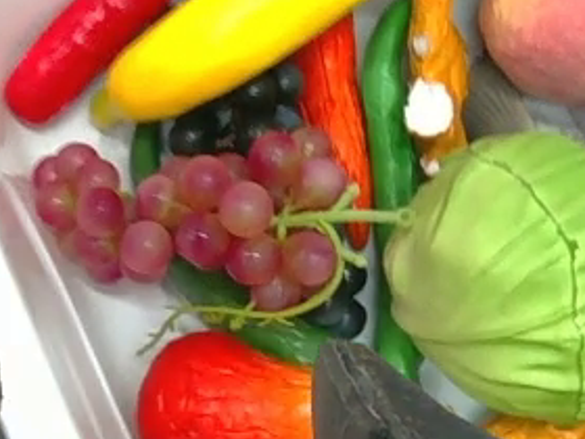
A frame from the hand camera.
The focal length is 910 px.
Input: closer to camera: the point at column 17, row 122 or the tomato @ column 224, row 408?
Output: tomato @ column 224, row 408
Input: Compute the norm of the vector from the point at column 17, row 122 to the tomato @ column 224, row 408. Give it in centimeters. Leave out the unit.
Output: 15.3
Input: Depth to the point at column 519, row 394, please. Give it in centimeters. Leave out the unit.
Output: 29.5
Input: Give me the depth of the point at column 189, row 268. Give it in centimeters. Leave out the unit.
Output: 34.4
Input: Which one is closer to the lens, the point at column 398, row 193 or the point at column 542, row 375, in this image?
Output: point at column 542, row 375
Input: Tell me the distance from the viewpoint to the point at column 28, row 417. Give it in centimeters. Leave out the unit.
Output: 21.8
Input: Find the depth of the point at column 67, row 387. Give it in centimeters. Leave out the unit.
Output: 23.5
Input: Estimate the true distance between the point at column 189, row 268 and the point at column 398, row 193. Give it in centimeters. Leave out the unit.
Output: 9.1
